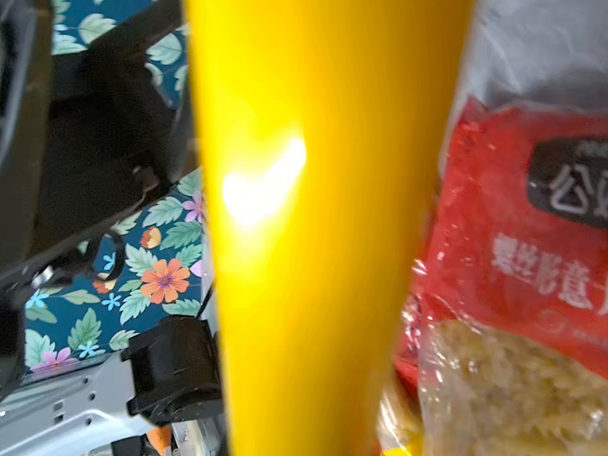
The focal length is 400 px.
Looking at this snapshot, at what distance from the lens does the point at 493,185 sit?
6.06 inches

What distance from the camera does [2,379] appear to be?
0.200 m

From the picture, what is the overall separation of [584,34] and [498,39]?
38 mm

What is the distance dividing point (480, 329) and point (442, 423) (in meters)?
0.051

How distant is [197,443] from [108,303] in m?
0.277

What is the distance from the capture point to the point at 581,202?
0.125 m

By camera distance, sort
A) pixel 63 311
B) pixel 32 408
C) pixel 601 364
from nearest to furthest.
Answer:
1. pixel 601 364
2. pixel 32 408
3. pixel 63 311

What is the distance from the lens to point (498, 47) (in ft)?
0.621

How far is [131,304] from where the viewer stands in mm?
731

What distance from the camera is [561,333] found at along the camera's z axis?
0.422 ft

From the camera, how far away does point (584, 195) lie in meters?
0.124

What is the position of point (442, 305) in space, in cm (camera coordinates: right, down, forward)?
(6.1, 3.0, 18.2)

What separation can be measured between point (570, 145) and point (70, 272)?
0.574ft

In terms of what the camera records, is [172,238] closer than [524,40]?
No

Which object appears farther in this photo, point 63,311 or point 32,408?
point 63,311

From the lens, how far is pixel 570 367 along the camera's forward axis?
13.0cm

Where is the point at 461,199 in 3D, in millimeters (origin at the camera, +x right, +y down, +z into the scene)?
(65, -12, 169)

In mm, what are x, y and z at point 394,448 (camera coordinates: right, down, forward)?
(53, 120, 255)

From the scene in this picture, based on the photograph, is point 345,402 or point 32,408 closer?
point 345,402

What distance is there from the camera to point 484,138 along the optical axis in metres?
0.165

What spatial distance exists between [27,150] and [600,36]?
19.9cm

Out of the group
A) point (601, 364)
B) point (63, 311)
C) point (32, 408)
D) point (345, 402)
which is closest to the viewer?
point (345, 402)

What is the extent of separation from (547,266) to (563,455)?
0.178 ft
